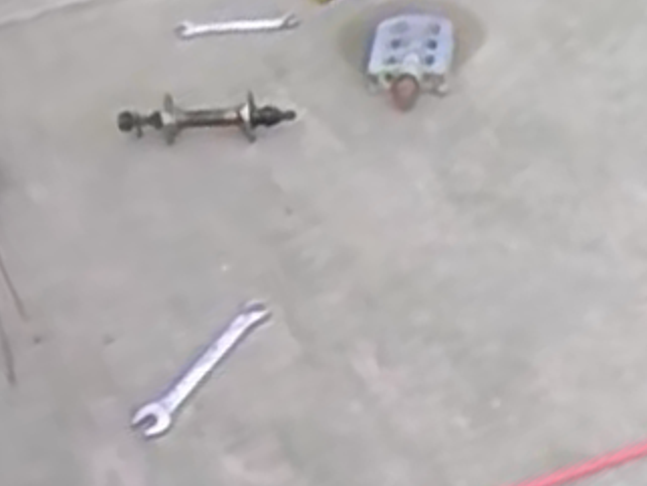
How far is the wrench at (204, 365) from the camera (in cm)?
97.8
